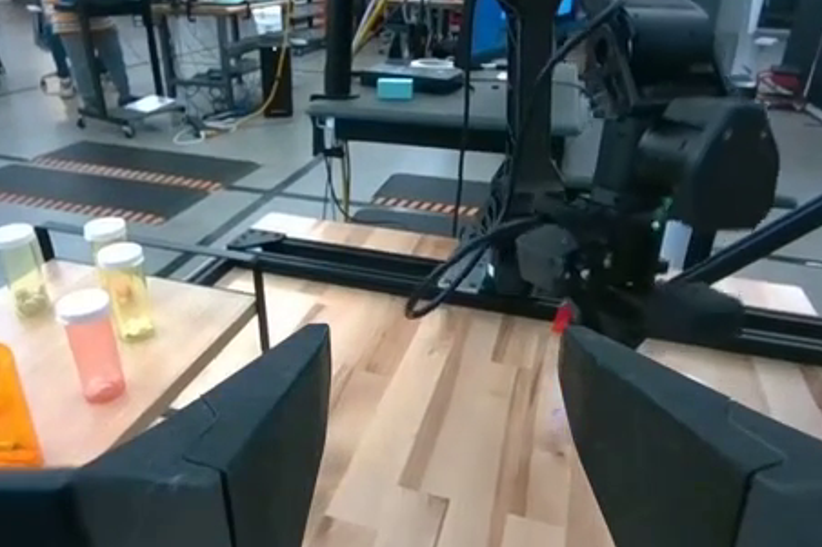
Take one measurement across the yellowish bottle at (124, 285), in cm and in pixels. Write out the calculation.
True size: about 6.6 cm
Edge pixels: (118, 244), (132, 340)
Apparent size = sqrt((132 - 118)^2 + (340 - 244)^2) = 97 px
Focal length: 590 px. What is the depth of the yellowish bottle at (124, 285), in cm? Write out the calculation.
Depth = focal length * true size / apparent size = 590 * 6.6 / 97 = 40.1 cm
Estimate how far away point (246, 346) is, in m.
0.630
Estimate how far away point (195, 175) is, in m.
3.410
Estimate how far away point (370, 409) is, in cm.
54.3
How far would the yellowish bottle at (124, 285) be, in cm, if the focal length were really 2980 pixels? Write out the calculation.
Depth = focal length * true size / apparent size = 2980 * 6.6 / 97 = 202.8 cm
